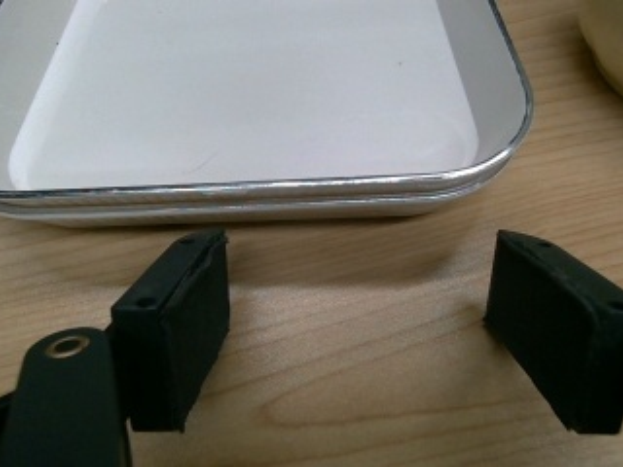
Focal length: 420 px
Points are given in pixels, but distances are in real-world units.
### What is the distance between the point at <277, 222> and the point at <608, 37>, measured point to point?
118 mm

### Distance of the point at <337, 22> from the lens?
157 mm

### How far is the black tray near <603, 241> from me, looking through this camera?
This image doesn't seem to have a black tray in it.

